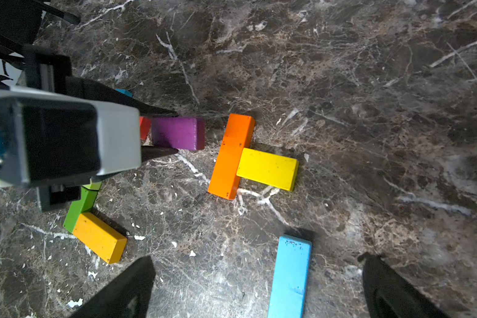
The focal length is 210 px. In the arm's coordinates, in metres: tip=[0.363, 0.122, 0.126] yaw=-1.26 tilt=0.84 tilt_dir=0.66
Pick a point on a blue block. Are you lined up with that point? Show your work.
Blue block: pixel (290, 278)
Where the gripper would land if it went straight down: (295, 245)
Error right in the picture ≈ -0.005 m
Error up in the picture ≈ -0.026 m
Picture right, in the arm's axes = (cos(yaw), sin(yaw)) = (cos(-1.26), sin(-1.26)) = (0.306, -0.952)
Picture up, in the arm's axes = (-sin(yaw), cos(yaw)) = (0.952, 0.306)
Move = error right * picture right + error up * picture up = -0.005 * (0.306, -0.952) + (-0.026) * (0.952, 0.306) = (-0.026, -0.003) m
Target = tip + move = (0.363, 0.122) + (-0.026, -0.003) = (0.337, 0.119) m
Length of the move = sqrt((-0.026)^2 + (-0.003)^2) = 0.026 m
Lined up (within 0.02 m)? 0.026 >= 0.02, so no
